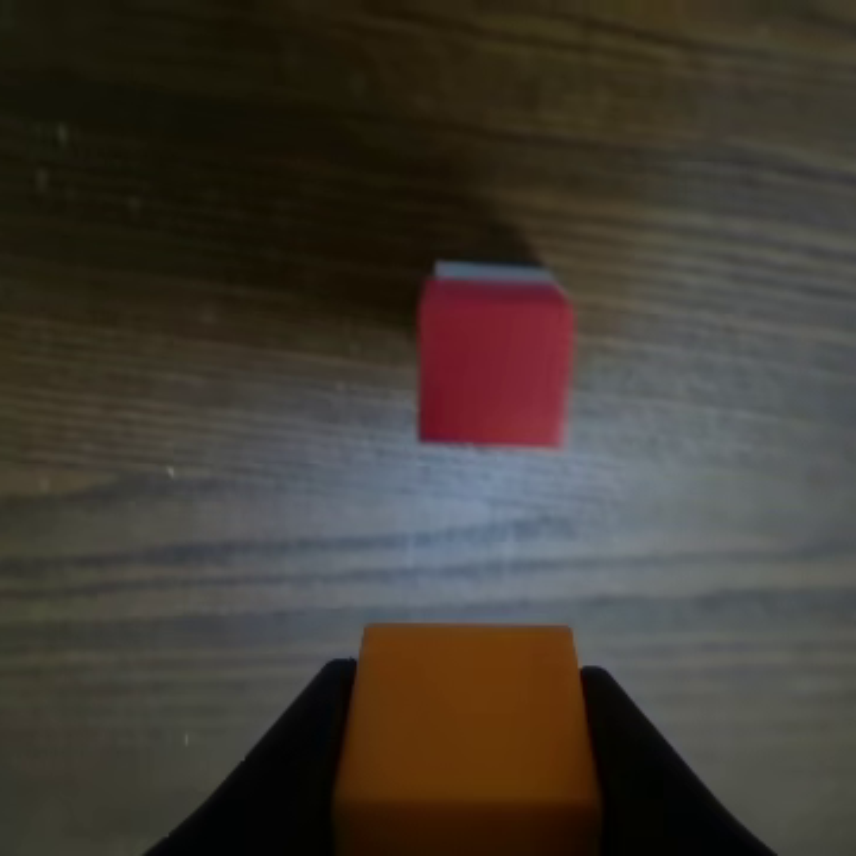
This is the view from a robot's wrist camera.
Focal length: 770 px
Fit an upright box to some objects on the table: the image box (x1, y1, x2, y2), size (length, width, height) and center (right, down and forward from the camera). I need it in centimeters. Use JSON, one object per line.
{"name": "red block", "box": [418, 262, 573, 447], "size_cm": [2.7, 2.5, 5.5], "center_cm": [1.2, -1.9, 15.5]}

